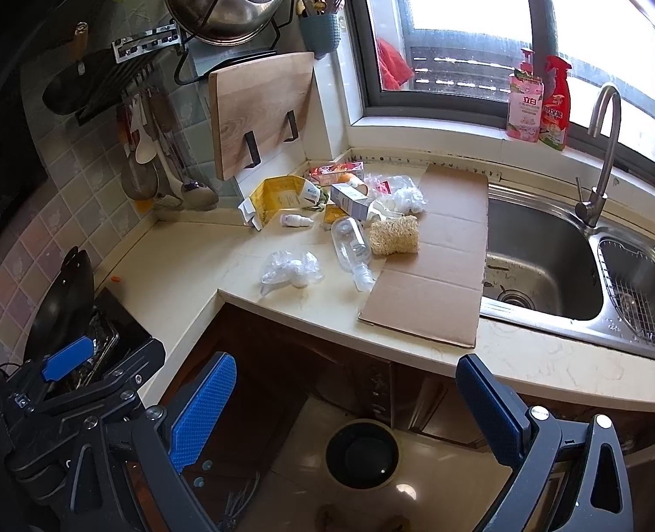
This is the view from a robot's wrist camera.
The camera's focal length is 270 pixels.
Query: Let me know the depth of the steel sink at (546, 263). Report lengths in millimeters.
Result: Estimated at 605 millimeters.
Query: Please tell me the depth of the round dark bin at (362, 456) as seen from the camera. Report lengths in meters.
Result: The round dark bin at (362, 456) sits about 0.810 meters away.
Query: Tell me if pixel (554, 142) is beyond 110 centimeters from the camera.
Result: no
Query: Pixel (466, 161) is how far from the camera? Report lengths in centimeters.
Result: The camera is 66.1 centimeters from pixel (466, 161).
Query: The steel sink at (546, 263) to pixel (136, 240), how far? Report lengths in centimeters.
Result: 137.0 centimeters
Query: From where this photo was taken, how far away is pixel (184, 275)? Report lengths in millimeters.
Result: The camera is 578 millimeters from pixel (184, 275).
